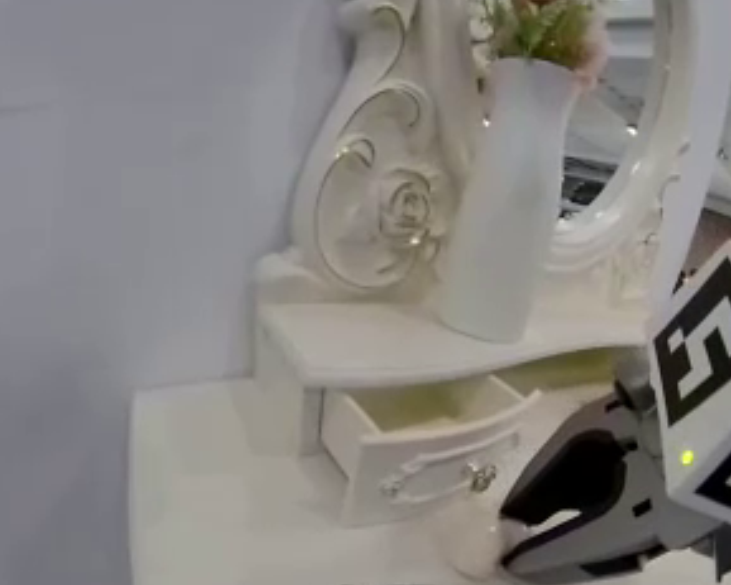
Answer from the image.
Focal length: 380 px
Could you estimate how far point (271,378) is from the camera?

Maybe 321 mm.

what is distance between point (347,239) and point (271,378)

Roughly 142 mm.

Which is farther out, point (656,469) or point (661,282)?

Point (661,282), by depth.

